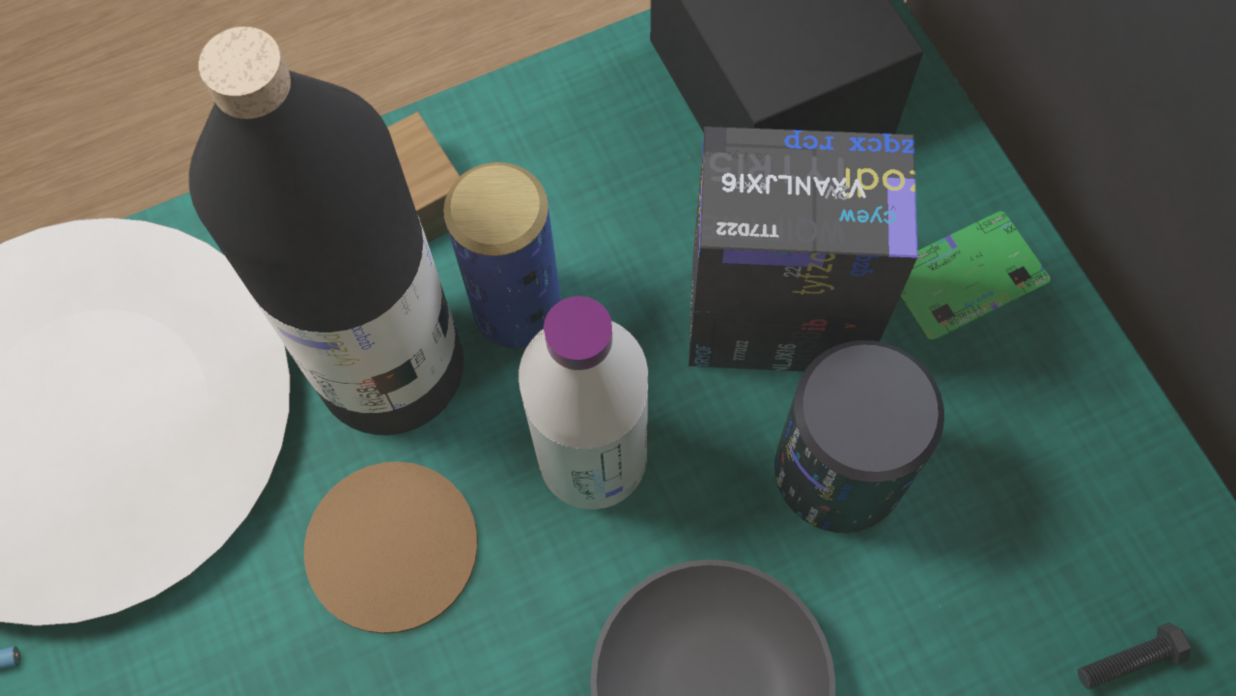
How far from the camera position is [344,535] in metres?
0.73

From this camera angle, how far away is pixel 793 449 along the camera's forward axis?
2.180 ft

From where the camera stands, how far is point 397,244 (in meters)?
0.58

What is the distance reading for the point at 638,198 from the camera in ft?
2.65

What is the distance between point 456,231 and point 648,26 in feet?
0.90

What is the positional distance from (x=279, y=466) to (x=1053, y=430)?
1.461 feet

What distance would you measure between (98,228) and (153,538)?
0.20 m

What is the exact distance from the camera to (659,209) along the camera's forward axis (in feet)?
2.64

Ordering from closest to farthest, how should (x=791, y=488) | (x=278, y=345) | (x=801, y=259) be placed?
1. (x=801, y=259)
2. (x=791, y=488)
3. (x=278, y=345)

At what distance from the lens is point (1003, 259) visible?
0.79 m

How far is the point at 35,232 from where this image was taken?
782 millimetres

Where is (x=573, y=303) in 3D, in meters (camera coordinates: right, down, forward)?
(-0.020, -0.020, 0.574)

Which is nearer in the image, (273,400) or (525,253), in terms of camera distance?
(525,253)

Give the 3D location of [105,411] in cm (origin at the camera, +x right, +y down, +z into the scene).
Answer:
(-29.8, 3.7, 75.8)

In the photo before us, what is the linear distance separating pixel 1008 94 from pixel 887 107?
0.20 meters

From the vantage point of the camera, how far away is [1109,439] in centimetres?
74.6

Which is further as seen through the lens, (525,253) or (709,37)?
(709,37)

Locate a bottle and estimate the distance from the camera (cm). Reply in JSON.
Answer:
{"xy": [324, 235], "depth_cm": 53.5}
